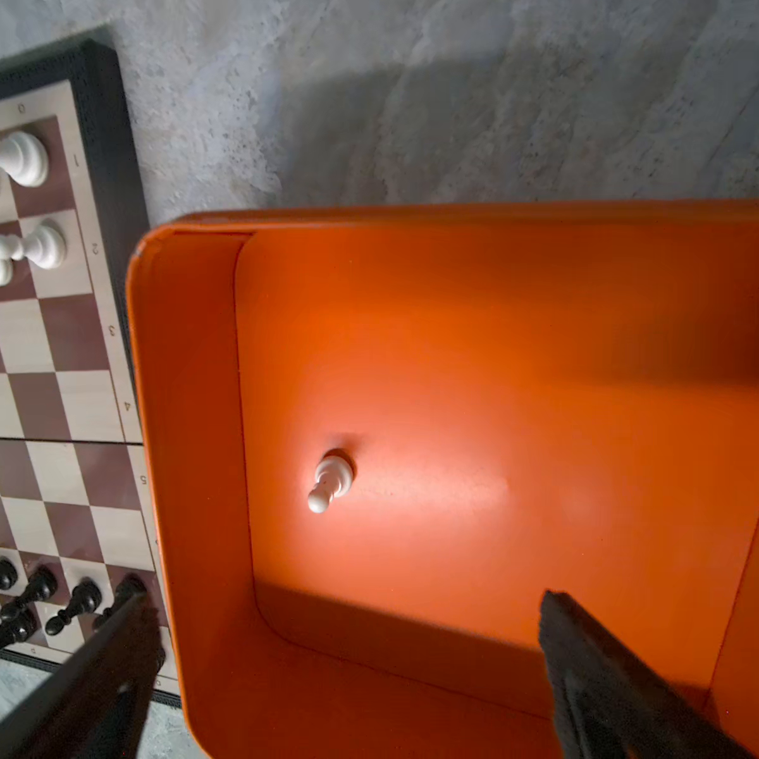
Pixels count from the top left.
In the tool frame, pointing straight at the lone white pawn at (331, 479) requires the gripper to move down.
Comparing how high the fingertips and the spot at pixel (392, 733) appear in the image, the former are higher.
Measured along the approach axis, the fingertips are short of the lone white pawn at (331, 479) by 2.7 in.
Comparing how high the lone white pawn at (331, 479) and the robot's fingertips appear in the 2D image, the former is higher.
